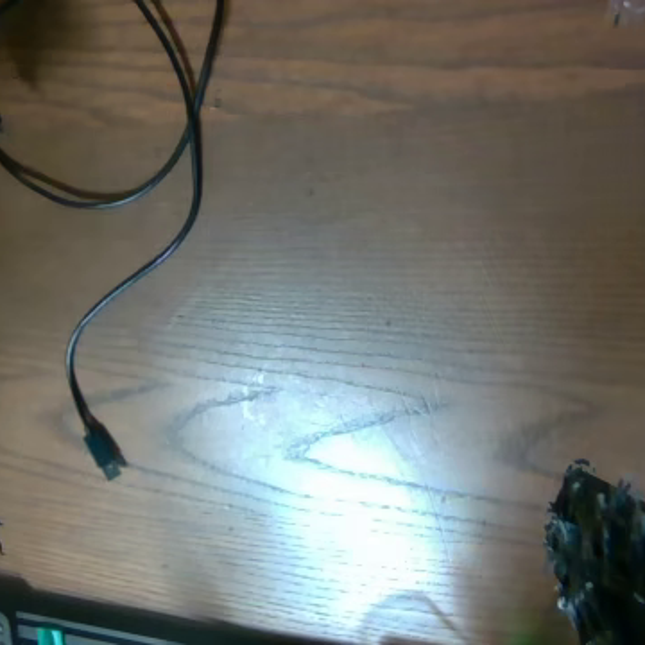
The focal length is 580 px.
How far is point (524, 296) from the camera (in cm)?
34.4
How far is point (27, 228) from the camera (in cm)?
42.1
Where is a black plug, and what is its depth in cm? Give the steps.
Position in the image: (99, 439)
Edges: (86, 419), (118, 473)
Apparent span = sqrt((118 - 86)^2 + (473 - 419)^2) = 63 px
Real span ≈ 4.8 cm
Depth = focal length * real span / apparent span = 580 * 4.8 / 63 = 44.2 cm
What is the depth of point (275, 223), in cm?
37.3
